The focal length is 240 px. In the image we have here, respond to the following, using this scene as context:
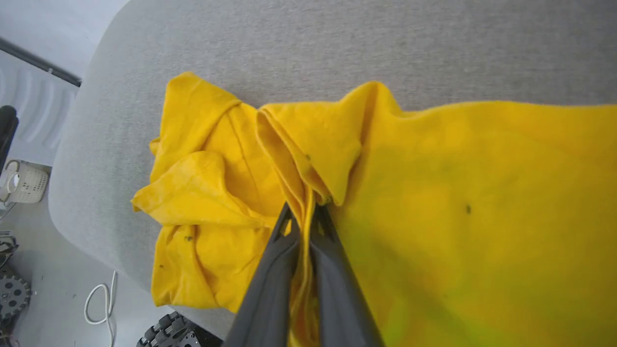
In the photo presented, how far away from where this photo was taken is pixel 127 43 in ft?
1.24

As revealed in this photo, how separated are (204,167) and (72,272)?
1.06 metres

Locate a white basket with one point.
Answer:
(22, 181)

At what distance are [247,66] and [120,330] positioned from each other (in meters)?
0.80

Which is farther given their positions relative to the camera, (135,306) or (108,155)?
(135,306)

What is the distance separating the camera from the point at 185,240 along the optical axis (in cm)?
17.5

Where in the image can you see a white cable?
[99,302]

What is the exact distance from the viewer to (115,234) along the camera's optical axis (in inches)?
10.71

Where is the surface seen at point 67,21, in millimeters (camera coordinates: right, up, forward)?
(-878, 555, 816)

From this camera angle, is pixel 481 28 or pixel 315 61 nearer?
pixel 481 28

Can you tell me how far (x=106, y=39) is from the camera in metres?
0.45

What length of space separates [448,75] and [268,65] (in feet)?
0.46

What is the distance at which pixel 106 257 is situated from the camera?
275mm

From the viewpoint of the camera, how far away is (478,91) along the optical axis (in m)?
0.14

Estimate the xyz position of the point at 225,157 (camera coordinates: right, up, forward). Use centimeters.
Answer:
(-5.9, 1.1, 17.0)

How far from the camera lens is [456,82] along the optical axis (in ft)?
0.47

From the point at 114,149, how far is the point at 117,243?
117 mm

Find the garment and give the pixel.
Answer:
[434,193]

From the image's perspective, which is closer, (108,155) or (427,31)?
(427,31)

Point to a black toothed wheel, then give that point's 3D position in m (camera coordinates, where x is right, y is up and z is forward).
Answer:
(173, 334), at (-0.223, -0.266, 0.389)

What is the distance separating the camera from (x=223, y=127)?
0.17 m
